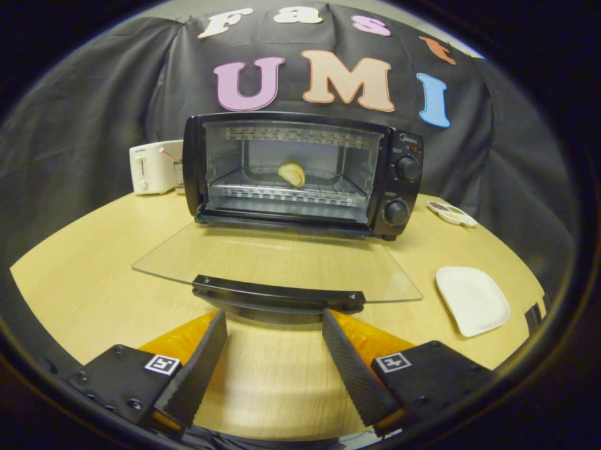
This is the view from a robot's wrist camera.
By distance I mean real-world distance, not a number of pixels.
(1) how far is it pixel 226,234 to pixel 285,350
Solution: Approximately 8.9 inches
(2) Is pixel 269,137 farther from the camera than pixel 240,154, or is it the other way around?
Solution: Pixel 240,154
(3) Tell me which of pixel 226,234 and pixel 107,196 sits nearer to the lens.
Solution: Pixel 226,234
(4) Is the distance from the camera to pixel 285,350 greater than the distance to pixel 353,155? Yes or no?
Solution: No
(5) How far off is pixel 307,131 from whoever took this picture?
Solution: Approximately 11.7 inches
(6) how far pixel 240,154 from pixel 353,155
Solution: Approximately 9.8 inches
